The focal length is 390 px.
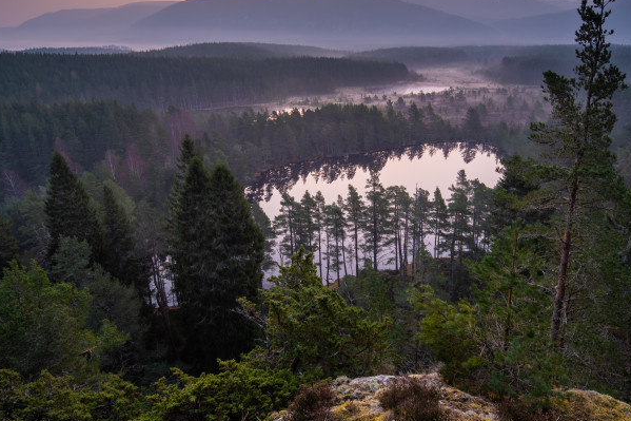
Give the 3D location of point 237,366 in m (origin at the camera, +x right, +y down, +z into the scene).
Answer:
(-1.69, 3.40, 9.28)

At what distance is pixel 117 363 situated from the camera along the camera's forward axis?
79.4 ft

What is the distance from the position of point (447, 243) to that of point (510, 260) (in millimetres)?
33189

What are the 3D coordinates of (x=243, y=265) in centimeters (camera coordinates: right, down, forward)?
(-398, 300, 2314)

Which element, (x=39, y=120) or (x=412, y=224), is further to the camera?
(x=39, y=120)

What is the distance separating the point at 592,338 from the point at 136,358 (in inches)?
937

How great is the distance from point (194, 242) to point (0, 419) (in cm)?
1451

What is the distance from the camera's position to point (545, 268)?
40.4ft

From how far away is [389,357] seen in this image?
1157cm

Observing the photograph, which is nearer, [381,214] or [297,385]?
[297,385]

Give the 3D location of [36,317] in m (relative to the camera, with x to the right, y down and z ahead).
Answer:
(-9.15, 3.42, 14.06)

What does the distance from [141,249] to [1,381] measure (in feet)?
89.5

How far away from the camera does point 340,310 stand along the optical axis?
10312 mm

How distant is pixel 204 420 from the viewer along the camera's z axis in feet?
26.5

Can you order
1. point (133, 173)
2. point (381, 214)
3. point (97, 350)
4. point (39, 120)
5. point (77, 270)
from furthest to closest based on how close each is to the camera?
point (39, 120), point (133, 173), point (381, 214), point (77, 270), point (97, 350)

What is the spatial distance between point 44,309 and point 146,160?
6219 centimetres

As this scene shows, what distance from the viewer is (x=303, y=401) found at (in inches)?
299

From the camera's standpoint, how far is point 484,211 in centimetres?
3770

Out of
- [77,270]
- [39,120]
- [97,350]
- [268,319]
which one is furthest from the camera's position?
[39,120]

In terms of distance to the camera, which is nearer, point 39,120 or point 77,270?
point 77,270

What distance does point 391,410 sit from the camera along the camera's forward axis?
7.13 m

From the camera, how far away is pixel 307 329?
9936 mm

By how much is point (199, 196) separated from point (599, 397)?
66.1 feet
